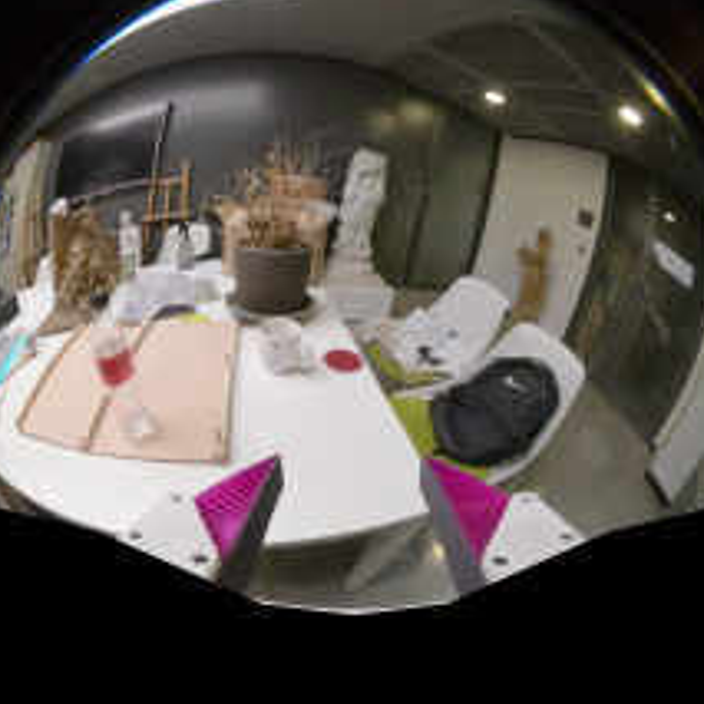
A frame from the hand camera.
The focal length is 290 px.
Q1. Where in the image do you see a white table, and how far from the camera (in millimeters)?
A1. (315, 447), 443 mm

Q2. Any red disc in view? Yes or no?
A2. Yes.

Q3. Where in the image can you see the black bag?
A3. (497, 408)

